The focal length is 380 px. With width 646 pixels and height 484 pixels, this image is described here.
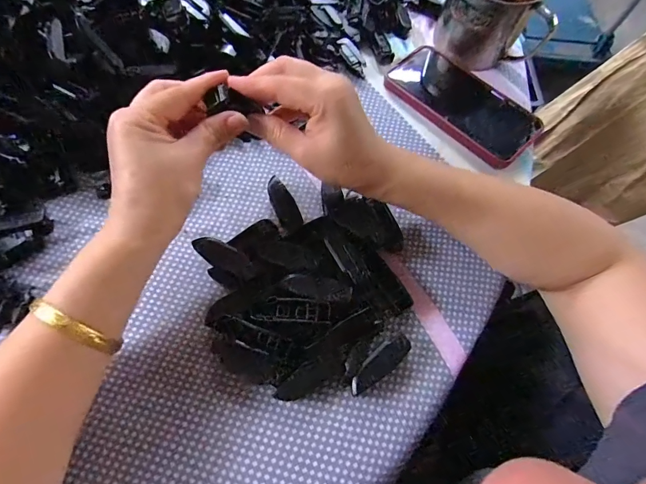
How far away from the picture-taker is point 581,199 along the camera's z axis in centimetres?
101.2

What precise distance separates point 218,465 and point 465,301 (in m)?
0.217

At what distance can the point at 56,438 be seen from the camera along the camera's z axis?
22.4 cm

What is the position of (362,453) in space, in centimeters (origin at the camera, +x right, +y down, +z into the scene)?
(2.7, 14.4, 26.8)

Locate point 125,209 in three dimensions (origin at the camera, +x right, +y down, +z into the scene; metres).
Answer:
(-0.115, -0.020, 0.219)

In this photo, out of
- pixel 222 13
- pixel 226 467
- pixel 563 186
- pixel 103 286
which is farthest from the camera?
pixel 563 186

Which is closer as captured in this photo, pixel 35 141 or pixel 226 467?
pixel 226 467

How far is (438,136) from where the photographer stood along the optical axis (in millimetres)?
375

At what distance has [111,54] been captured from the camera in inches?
12.43

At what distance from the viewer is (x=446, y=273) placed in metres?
0.322

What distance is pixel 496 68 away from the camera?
42.6 centimetres

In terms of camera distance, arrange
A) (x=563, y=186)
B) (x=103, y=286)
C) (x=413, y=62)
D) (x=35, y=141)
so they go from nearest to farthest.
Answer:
(x=103, y=286)
(x=35, y=141)
(x=413, y=62)
(x=563, y=186)

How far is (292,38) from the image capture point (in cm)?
38.4

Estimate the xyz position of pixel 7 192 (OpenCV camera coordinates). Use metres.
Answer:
(-0.250, -0.040, 0.298)

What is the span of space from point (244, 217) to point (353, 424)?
0.605 ft

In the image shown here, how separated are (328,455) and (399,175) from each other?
200mm

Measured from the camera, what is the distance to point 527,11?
1.182 feet

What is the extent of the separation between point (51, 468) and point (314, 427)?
156mm

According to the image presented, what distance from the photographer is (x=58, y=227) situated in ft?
1.028

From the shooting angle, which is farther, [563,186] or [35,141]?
[563,186]

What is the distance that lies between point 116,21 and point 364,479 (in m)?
0.405

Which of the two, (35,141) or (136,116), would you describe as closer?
(136,116)

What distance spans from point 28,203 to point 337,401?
29.0 centimetres
